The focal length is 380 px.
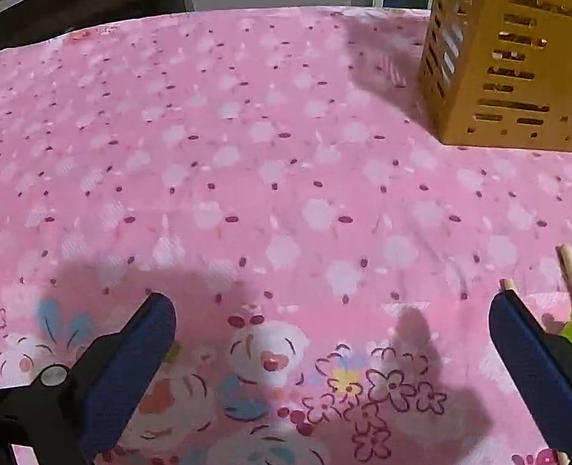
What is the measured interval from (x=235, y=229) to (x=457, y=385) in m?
0.117

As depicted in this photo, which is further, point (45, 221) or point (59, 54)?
point (59, 54)

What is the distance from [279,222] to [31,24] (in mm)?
881

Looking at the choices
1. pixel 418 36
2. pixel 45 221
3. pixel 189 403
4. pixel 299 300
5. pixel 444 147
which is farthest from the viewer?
pixel 418 36

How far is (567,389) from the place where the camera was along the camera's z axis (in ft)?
0.198

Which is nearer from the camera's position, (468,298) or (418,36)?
(468,298)

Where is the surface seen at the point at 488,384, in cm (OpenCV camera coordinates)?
(7.8, 6.3, 12.9)

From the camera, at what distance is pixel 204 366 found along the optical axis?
0.462 ft

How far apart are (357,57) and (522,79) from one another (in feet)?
0.425

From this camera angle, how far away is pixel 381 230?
0.173m

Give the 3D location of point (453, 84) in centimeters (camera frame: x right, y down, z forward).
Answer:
(9.0, -8.0, 18.2)

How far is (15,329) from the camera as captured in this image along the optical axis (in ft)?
0.480

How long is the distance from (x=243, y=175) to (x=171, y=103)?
87 millimetres

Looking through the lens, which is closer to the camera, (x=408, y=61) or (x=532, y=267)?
(x=532, y=267)

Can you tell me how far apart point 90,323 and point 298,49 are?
23.4cm

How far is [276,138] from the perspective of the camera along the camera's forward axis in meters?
0.210

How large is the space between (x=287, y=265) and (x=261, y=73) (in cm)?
15.1

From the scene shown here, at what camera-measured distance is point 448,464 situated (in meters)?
0.113

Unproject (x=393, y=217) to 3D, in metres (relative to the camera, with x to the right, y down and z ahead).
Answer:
(0.051, -0.007, 0.177)

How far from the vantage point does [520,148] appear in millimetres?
204

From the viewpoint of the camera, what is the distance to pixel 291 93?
23.4cm

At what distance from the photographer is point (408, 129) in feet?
0.695

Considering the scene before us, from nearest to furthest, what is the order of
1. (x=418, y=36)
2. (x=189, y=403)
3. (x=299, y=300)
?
(x=189, y=403) < (x=299, y=300) < (x=418, y=36)
